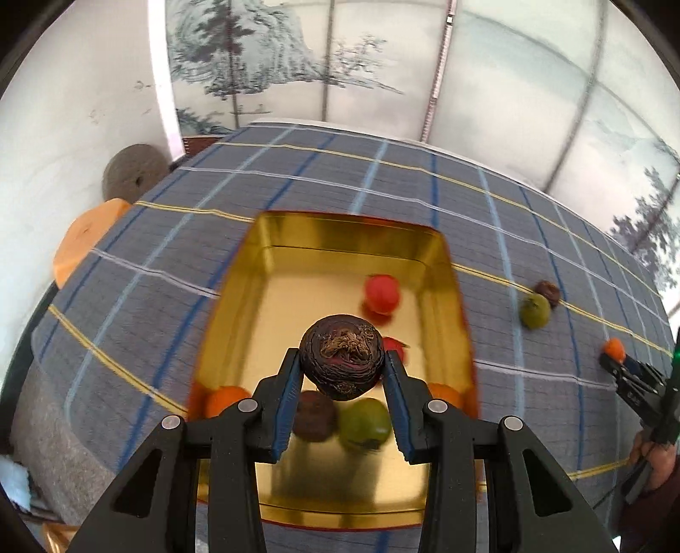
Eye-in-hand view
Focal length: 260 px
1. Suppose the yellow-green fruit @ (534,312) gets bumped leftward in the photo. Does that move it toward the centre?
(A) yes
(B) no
(A) yes
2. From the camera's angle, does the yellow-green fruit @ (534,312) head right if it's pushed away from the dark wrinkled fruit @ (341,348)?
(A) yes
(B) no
(A) yes
